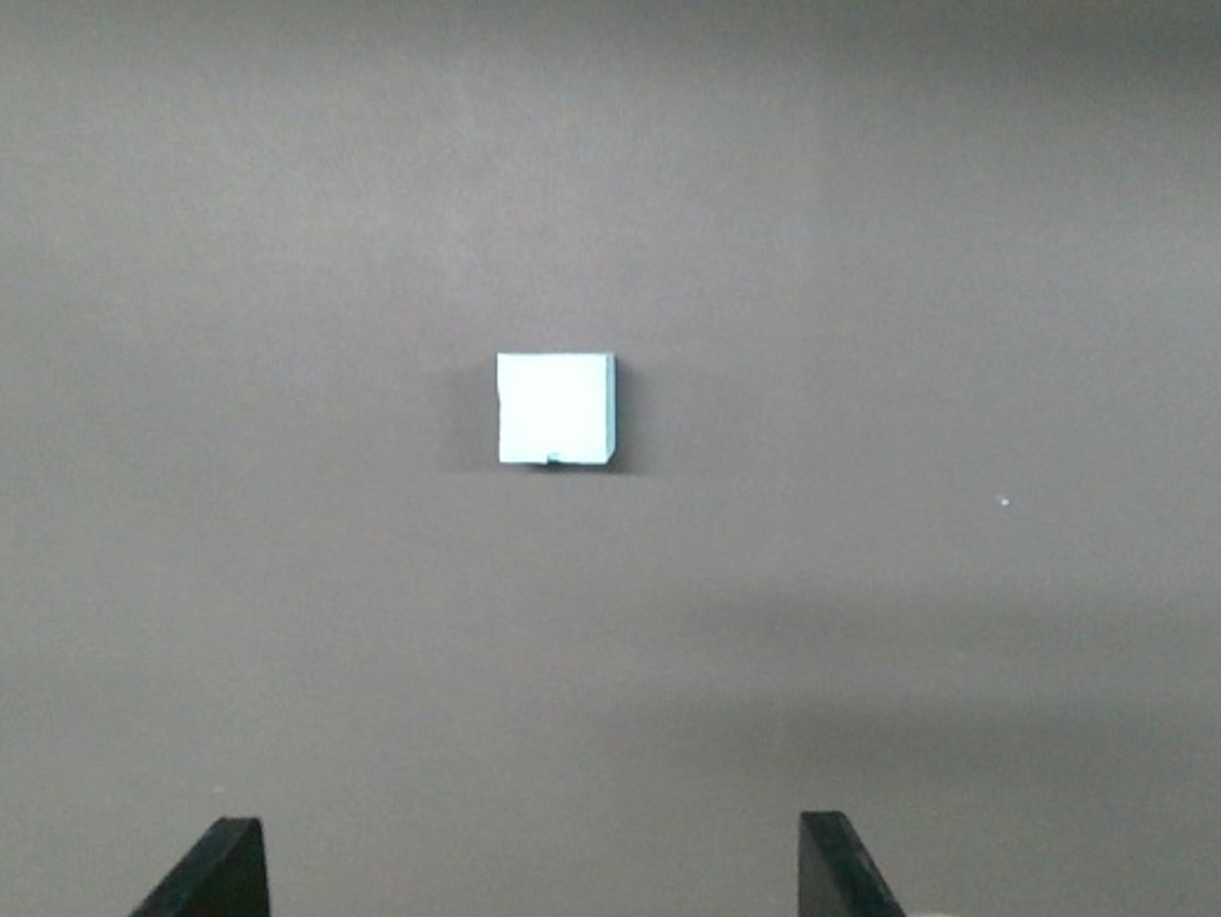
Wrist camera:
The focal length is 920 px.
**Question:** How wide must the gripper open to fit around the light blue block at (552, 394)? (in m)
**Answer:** 0.064 metres

